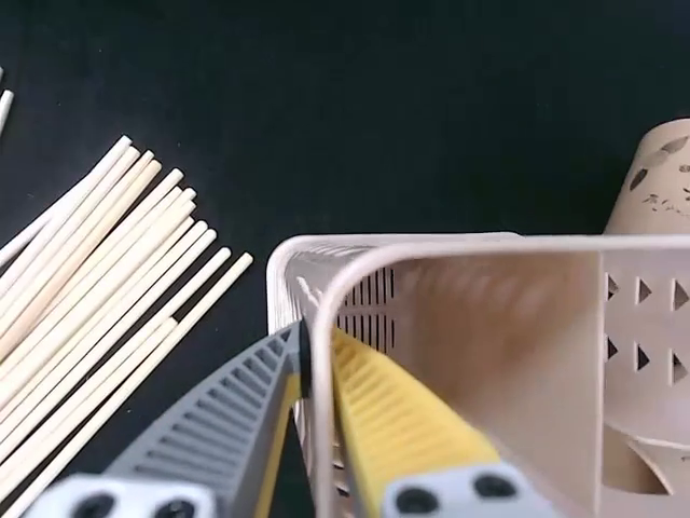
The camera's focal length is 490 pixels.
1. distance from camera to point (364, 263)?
10.5 centimeters
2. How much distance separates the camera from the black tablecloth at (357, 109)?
27.3 centimeters
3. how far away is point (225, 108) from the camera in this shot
25.8 centimeters
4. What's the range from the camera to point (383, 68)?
27.9 centimeters
